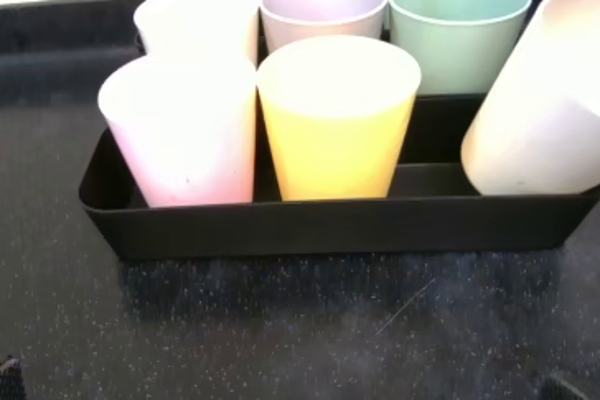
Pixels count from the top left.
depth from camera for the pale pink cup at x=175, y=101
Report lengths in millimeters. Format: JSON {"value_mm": 277}
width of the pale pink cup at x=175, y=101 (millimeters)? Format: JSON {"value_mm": 67}
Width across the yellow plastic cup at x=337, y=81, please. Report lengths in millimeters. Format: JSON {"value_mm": 66}
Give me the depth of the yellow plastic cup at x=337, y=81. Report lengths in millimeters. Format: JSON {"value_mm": 283}
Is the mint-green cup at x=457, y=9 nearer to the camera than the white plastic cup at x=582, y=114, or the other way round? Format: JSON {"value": "white plastic cup"}
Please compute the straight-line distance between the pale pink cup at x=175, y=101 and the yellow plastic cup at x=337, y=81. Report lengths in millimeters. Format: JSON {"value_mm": 86}
